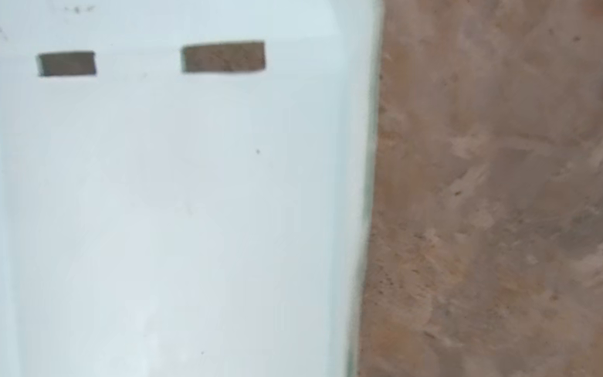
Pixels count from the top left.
Input: distance camera pixel [151, 235]
Use m. Just the number.
Output: 0.126
Input: Need depth of pixel [482, 130] from the camera. Use m. Just the number.
Output: 0.123
Input: what is distance of pixel [11, 270] to the camera
Use m. Just the number.
Output: 0.142
Input: Less than 0.06m between the lens and pixel [461, 52]?
Output: No.
